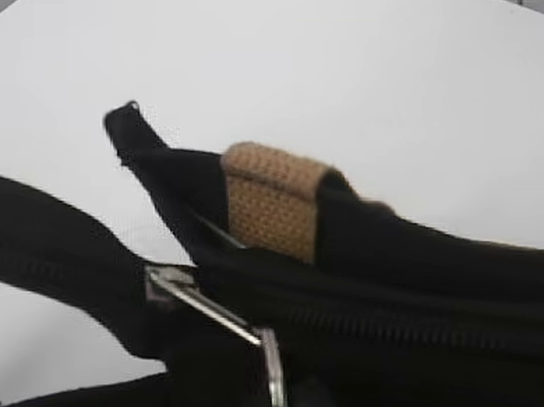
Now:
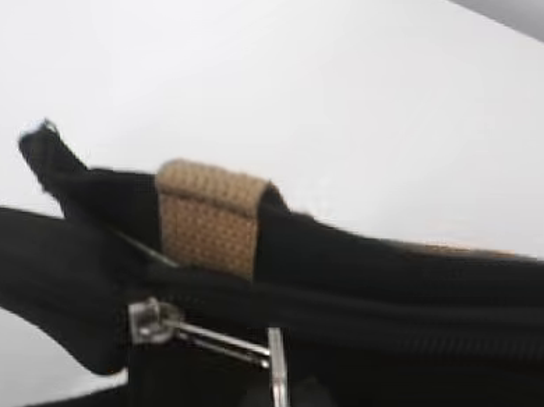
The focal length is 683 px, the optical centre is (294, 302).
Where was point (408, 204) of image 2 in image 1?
[481, 196]
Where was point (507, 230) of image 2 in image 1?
out of view
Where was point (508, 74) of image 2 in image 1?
out of view
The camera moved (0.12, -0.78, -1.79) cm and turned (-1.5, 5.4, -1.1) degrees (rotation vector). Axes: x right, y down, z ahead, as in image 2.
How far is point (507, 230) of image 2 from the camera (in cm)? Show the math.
In image 1: out of view, so can't triangulate
Estimated depth ≈ 35.5 cm
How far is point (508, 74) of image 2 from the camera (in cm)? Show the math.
In image 1: out of view, so can't triangulate
Estimated depth ≈ 40.1 cm
